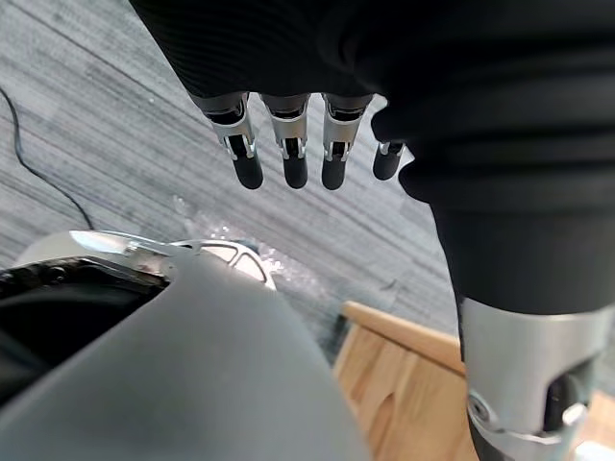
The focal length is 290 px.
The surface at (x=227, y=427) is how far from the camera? 9.9 cm
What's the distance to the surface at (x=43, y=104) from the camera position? 52.1 cm
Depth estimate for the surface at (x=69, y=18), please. 52.2 cm
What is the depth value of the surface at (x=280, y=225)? 59.2 cm
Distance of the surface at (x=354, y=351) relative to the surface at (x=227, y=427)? 46.1 cm
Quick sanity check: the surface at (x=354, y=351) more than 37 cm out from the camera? Yes
